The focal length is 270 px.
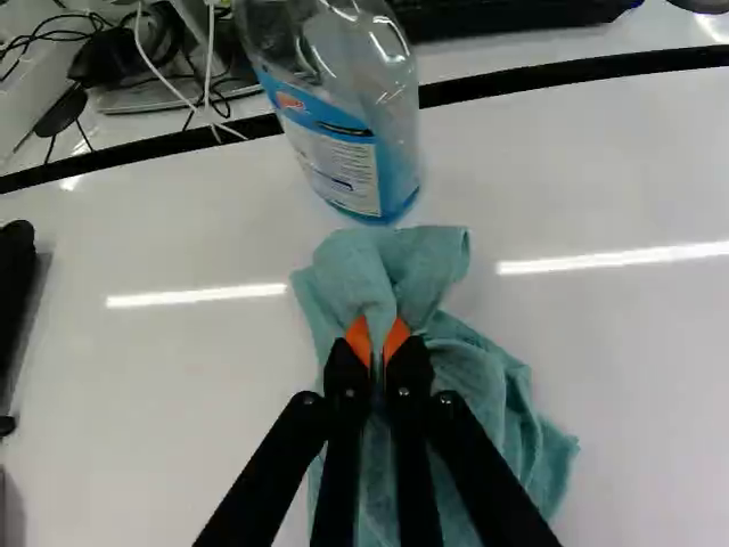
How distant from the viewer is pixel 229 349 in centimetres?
22.6

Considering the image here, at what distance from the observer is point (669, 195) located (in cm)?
21.7

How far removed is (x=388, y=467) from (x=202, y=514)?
16.0cm

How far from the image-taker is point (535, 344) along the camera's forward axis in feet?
0.643

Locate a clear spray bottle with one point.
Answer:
[343,127]

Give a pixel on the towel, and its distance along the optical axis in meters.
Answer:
[478, 377], 0.155 meters

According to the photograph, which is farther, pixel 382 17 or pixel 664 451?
pixel 664 451

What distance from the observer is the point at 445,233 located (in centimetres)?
16.1

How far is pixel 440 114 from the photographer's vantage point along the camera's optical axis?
0.277 m

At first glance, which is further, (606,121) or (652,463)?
(606,121)

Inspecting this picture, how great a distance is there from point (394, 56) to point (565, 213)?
0.598 feet

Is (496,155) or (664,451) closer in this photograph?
(664,451)

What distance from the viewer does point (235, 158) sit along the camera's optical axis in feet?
0.967

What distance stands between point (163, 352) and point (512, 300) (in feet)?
0.962

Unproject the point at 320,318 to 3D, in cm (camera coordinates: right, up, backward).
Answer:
(-3.5, -2.3, -18.0)

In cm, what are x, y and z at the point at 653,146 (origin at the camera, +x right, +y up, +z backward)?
(24.9, 12.3, -23.3)

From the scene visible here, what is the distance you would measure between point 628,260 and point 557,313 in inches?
2.84

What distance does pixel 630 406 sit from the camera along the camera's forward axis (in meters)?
0.175

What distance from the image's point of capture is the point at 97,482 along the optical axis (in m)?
0.205
